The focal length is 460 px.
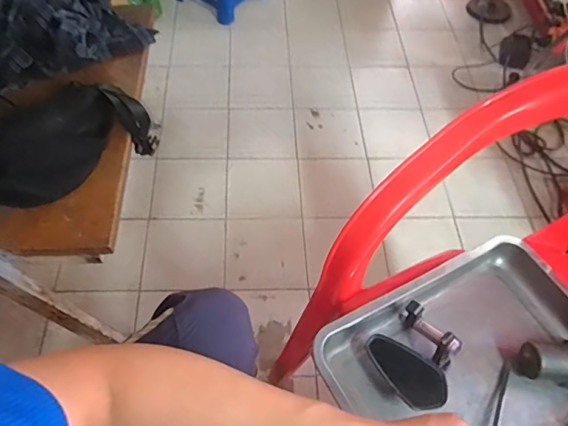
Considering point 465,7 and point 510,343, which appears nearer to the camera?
point 510,343

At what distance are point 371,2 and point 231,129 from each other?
0.766 meters

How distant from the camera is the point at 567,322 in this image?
0.698m

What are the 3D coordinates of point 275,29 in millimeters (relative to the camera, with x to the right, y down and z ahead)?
(-32, -621, 1543)

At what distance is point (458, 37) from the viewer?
153.3 cm

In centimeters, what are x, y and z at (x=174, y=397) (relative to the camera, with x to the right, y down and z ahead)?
(-8.8, 14.5, 35.9)

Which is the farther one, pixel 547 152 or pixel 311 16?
pixel 311 16

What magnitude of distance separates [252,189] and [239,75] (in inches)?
17.31

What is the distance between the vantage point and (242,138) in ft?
4.273

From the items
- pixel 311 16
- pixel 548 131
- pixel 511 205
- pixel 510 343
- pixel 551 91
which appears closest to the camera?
pixel 551 91

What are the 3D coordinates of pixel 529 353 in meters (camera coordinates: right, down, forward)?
(0.319, 0.183, 0.620)

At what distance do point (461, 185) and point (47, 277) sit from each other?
1.056 metres

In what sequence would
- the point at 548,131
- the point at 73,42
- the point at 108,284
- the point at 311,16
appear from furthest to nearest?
the point at 311,16
the point at 548,131
the point at 108,284
the point at 73,42

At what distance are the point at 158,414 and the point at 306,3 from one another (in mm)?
1561

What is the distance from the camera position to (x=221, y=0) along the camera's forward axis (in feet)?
4.904

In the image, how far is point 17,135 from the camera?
62.6cm

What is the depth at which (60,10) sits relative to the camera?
0.774 m

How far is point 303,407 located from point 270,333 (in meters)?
0.662

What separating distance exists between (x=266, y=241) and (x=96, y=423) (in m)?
0.817

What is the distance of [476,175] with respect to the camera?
1271mm

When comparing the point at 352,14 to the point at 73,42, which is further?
the point at 352,14

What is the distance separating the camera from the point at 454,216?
1.211 metres

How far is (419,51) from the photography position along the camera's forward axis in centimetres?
151.1
